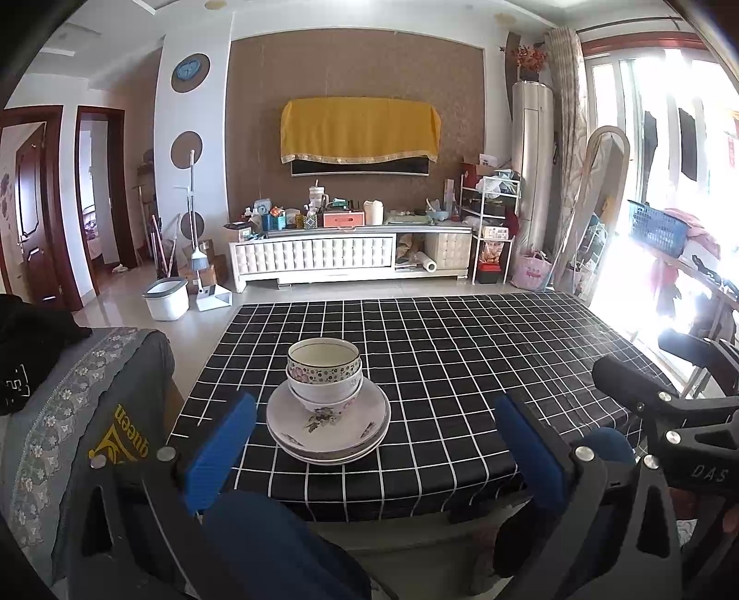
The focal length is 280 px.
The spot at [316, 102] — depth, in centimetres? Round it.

162 cm

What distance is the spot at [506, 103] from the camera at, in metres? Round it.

1.78 m

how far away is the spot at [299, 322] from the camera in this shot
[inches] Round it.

28 in

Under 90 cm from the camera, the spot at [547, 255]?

no

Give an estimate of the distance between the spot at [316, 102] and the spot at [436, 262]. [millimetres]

1518 mm

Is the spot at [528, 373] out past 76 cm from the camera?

no

